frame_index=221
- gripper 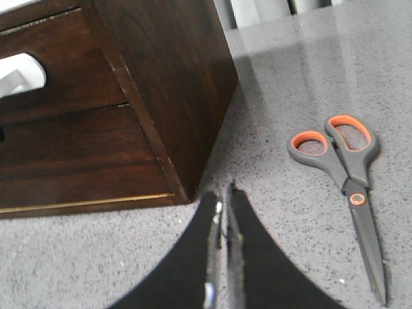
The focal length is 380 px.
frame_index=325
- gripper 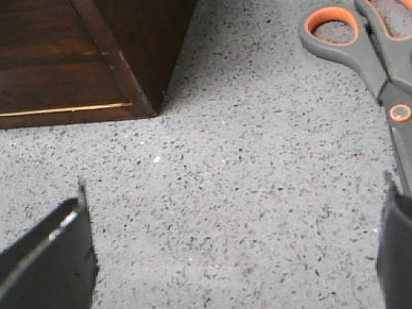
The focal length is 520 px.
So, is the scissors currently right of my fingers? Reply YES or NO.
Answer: YES
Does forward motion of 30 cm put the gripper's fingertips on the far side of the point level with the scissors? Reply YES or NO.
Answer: YES
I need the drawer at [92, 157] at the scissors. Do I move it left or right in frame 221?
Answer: right
